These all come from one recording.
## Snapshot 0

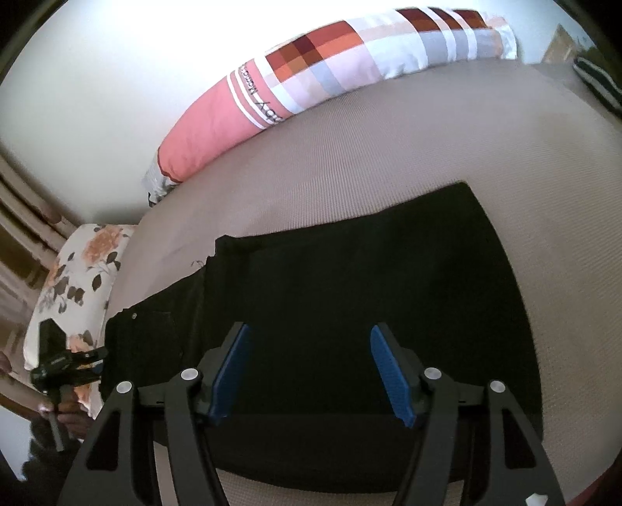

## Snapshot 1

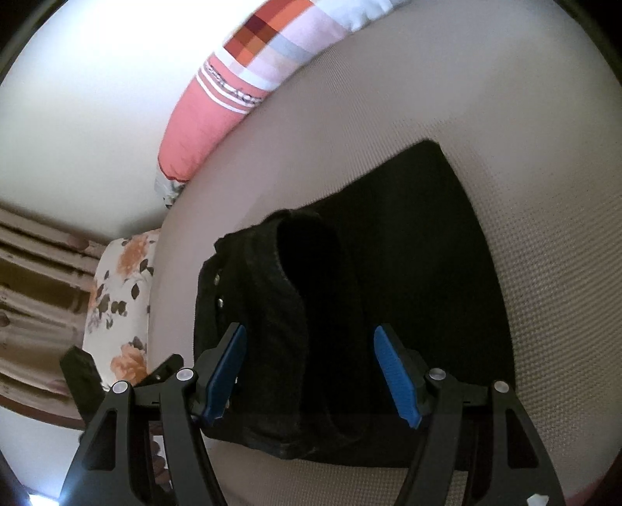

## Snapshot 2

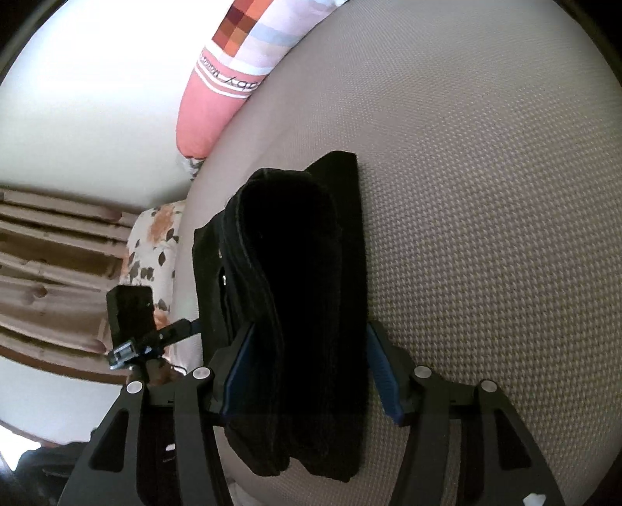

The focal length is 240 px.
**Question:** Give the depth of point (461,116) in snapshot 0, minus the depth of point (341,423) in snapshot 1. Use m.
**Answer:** 0.085 m

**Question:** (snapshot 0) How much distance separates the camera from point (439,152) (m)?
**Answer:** 0.204 m

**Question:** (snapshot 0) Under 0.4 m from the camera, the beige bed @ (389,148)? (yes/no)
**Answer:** Yes

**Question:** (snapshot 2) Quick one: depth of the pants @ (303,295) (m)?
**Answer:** 0.121 m

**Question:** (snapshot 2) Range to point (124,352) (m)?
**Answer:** 0.209 m

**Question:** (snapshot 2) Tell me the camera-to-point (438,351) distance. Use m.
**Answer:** 0.088 m

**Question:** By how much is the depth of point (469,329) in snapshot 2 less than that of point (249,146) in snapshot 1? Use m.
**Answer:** 0.287 m

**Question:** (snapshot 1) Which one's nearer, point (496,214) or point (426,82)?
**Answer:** Point (496,214)

